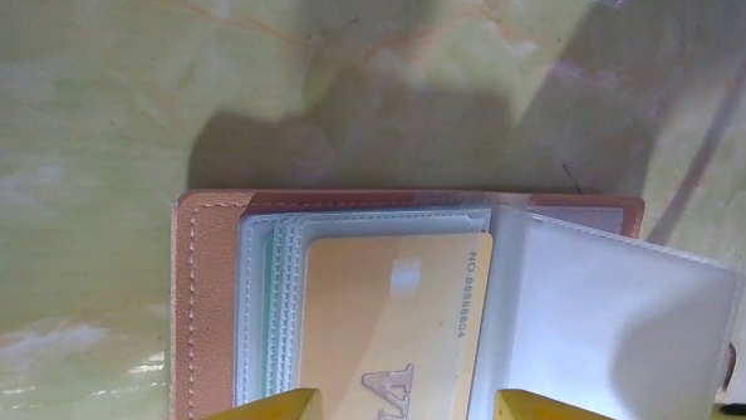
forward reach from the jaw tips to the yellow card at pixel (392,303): 2.8 centimeters
